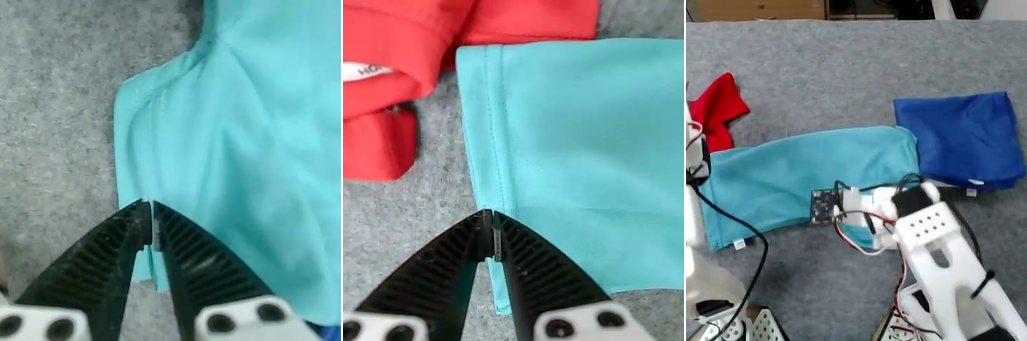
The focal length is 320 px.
Q: The surface at (99, 263) is how far from the teal shirt at (265, 141) (centimetres)? Digits only.
A: 9.0
Q: depth from camera for the teal shirt at (265, 141)
(in centimetres) Digits only.
A: 14.6
Q: What's farther from the viewpoint: the surface at (19, 136) or the surface at (87, 266)?
A: surface at (19, 136)
Q: Along the viewing direction, how far away is the surface at (258, 291) (centimetres)? Digits only.
A: 8.6
Q: Which has more distance from the camera: the surface at (224, 275) or the surface at (273, 33)?
A: surface at (273, 33)
Q: How far away from the viewer does the surface at (121, 124) sit (centimetres)? Digits only.
A: 14.6
